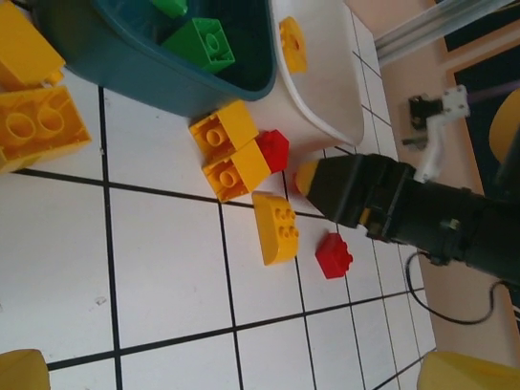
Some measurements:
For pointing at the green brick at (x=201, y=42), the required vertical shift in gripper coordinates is up.
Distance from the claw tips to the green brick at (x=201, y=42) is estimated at 229 millimetres.
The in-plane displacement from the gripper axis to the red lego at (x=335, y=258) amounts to 108 millimetres to the right and 126 millimetres down.
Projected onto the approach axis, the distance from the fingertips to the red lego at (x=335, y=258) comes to 270 millimetres.
